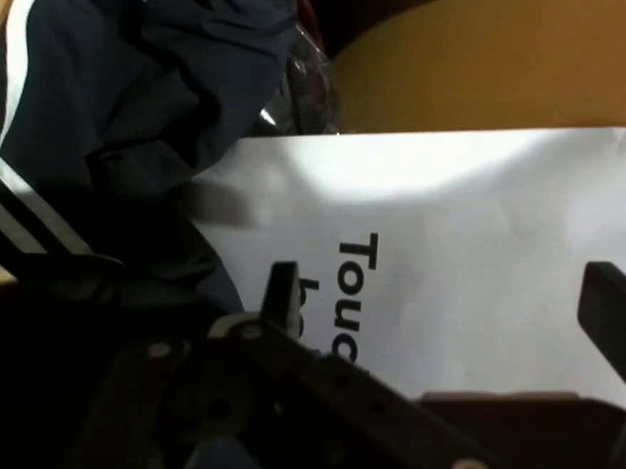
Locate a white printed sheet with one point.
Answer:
(492, 207)

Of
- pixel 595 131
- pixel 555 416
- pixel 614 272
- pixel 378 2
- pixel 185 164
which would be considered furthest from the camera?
pixel 378 2

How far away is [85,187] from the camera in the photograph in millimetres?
299

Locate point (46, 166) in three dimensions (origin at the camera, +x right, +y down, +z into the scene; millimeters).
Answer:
(-146, -37, 297)

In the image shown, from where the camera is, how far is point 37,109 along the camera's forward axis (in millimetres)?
294

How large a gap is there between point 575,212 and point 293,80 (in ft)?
0.673

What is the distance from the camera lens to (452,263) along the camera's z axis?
225 millimetres

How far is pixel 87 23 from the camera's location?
297 millimetres

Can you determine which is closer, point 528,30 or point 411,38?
point 528,30

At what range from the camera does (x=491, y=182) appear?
0.714ft

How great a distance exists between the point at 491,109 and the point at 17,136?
0.252m

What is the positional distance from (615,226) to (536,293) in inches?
1.54

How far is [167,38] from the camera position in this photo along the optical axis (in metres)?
0.297

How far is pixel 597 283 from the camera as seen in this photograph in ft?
0.482

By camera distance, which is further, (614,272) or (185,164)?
(185,164)

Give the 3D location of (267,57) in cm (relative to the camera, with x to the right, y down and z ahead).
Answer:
(-2.7, -10.4, 30.7)

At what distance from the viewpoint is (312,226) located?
0.877ft

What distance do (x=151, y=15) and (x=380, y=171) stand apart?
6.32 inches

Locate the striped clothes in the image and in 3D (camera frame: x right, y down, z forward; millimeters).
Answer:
(157, 94), at (-87, -79, 299)
